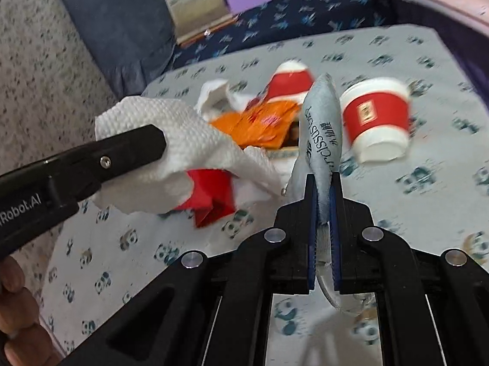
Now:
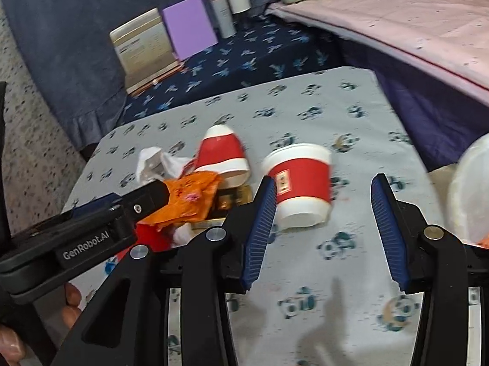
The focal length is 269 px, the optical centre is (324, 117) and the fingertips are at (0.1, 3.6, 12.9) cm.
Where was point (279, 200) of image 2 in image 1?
[363, 129]
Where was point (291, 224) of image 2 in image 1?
[372, 155]
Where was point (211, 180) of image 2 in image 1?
[289, 107]
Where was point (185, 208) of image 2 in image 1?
[262, 130]
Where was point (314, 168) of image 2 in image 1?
[396, 103]
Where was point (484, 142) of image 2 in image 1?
out of view
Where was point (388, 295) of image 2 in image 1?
[467, 231]
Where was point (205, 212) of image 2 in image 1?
[280, 139]
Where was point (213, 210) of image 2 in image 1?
[288, 140]
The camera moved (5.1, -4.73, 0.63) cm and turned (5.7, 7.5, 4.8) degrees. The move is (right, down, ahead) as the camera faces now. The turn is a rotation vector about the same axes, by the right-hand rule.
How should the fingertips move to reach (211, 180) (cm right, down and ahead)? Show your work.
Same point in image 1: (289, 107)
Lens distortion: too large to triangulate
Depth by eye ≈ 26.9 cm
Right of the camera ≈ -12.3 cm
Down from the camera ≈ 6.9 cm
Offset = (right, down, depth) − fingertips = (-12.3, 6.9, 26.9) − (0.1, 3.6, 12.9) = (-12.4, 3.3, 14.0) cm
Is that point where the fingertips would close? no
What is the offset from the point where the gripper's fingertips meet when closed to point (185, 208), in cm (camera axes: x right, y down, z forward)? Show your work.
Same point in image 1: (262, 130)
Lens distortion: too large to triangulate
Depth by eye ≈ 23.2 cm
Right of the camera ≈ -14.0 cm
Down from the camera ≈ 9.1 cm
Offset = (right, down, depth) − fingertips = (-14.0, 9.1, 23.2) − (0.1, 3.6, 12.9) = (-14.1, 5.5, 10.3) cm
Is that point where the fingertips would close? no
